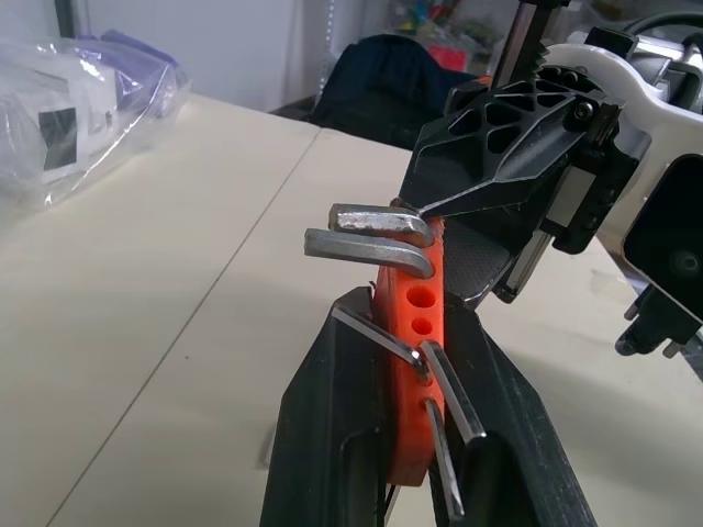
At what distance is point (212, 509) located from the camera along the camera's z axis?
181 millimetres

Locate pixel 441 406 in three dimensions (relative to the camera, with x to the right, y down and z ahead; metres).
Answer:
(0.013, 0.020, 0.062)

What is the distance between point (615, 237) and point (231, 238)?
0.918ft

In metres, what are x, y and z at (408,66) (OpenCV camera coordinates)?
(0.136, -0.490, 1.050)

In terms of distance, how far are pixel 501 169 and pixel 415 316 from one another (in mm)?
36

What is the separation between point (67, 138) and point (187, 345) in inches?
8.21

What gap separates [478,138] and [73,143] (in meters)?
0.358

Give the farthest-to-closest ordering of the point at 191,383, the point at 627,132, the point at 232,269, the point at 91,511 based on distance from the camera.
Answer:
1. the point at 232,269
2. the point at 191,383
3. the point at 91,511
4. the point at 627,132

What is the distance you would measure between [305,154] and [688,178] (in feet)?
1.507

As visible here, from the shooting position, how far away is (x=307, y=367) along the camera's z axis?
0.069 m

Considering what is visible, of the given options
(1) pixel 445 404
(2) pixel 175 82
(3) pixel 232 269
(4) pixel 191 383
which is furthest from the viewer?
(2) pixel 175 82

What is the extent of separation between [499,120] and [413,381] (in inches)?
2.86

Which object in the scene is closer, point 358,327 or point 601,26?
point 358,327

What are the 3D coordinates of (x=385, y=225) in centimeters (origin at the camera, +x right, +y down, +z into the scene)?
(0.5, -0.7, 7.1)

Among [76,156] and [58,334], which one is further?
[76,156]

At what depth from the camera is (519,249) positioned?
0.133 m

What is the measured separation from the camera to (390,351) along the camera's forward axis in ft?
0.223

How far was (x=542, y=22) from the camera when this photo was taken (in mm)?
116

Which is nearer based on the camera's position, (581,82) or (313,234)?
(313,234)

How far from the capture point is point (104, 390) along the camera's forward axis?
0.706ft

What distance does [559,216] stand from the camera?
0.422 feet

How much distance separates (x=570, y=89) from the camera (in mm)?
117

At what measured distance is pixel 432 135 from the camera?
0.095 meters
